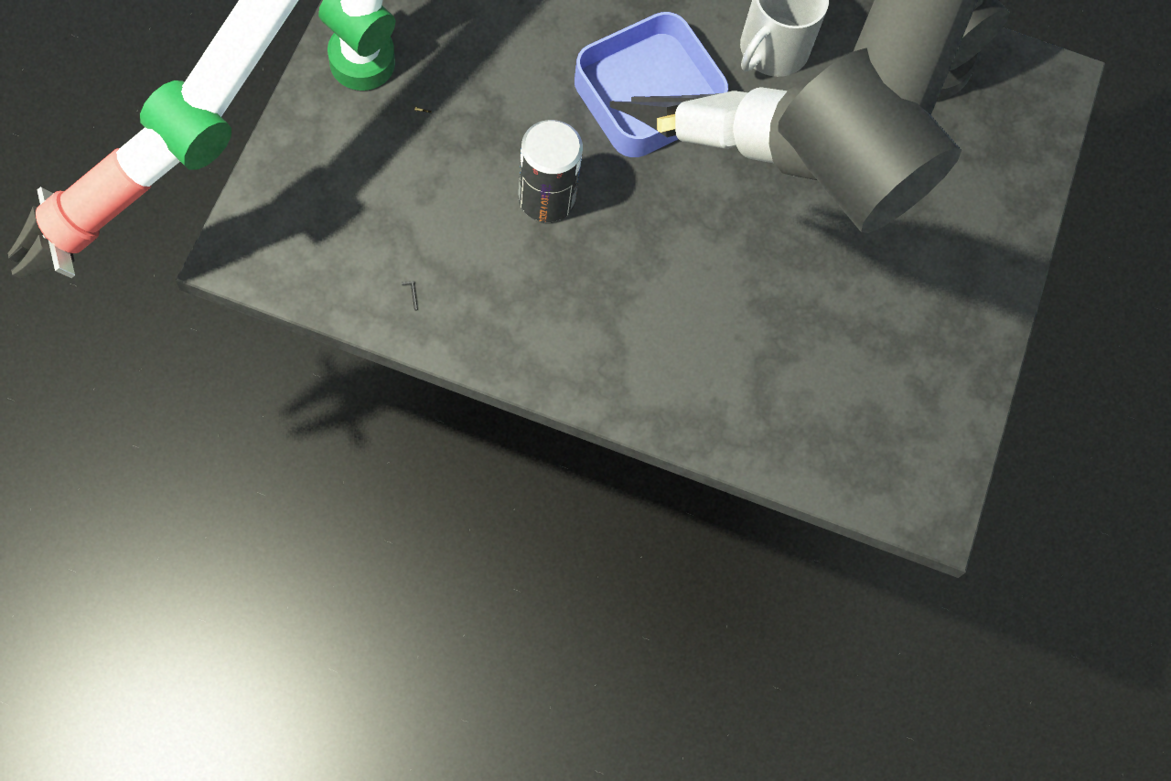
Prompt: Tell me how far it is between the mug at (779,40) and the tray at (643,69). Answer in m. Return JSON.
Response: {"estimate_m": 0.17}

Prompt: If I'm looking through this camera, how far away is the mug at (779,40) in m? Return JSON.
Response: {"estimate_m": 1.71}

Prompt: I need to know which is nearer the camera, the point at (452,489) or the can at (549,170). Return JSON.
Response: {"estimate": "can at (549,170)"}

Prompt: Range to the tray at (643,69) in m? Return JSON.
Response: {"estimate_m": 1.77}

